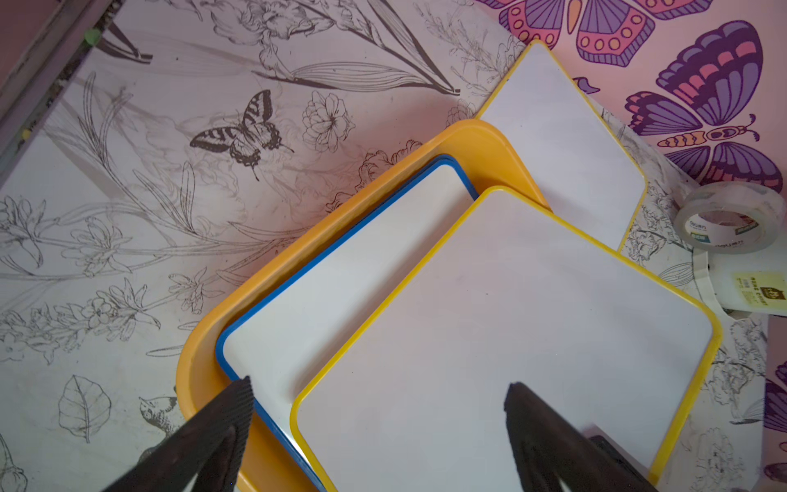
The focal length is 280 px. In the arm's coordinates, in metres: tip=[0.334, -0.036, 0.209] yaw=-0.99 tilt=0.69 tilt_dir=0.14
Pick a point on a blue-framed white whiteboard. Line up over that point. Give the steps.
Blue-framed white whiteboard: at (341, 277)
Going straight down, the gripper lands at: (321, 327)
Error right in the picture ≈ 0.017 m
Error up in the picture ≈ 0.042 m
Picture right, in the arm's axes = (cos(yaw), sin(yaw)) = (cos(-0.99), sin(-0.99)) = (0.549, -0.836)
Picture up, in the arm's axes = (-sin(yaw), cos(yaw)) = (0.836, 0.549)
Move = error right × picture right + error up × picture up = 0.017 × (0.549, -0.836) + 0.042 × (0.836, 0.549) = (0.044, 0.009) m
New position = tip + move = (0.334, -0.036) + (0.044, 0.009) = (0.378, -0.027) m
Length of the move = √(0.044² + 0.009²) = 0.045 m
Lined up already (within 0.02 m)? 0.045 ≥ 0.02, so no
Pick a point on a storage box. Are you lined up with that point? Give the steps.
Storage box: at (480, 140)
Going straight down, the gripper lands at: (321, 327)
Error right in the picture ≈ 0.152 m
Error up in the picture ≈ 0.174 m
Picture right, in the arm's axes = (cos(yaw), sin(yaw)) = (cos(-0.99), sin(-0.99)) = (0.549, -0.836)
Picture up, in the arm's axes = (-sin(yaw), cos(yaw)) = (0.836, 0.549)
Move = error right × picture right + error up × picture up = 0.152 × (0.549, -0.836) + 0.174 × (0.836, 0.549) = (0.229, -0.032) m
New position = tip + move = (0.334, -0.036) + (0.229, -0.032) = (0.563, -0.068) m
Length of the move = √(0.229² + (-0.032)²) = 0.231 m
Lined up (within 0.02 m)? 0.231 ≥ 0.02, so no
